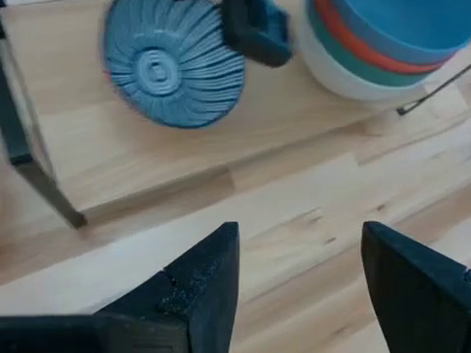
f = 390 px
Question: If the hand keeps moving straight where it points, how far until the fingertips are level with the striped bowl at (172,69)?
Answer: 10.1 inches

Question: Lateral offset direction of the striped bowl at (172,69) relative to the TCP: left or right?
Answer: left

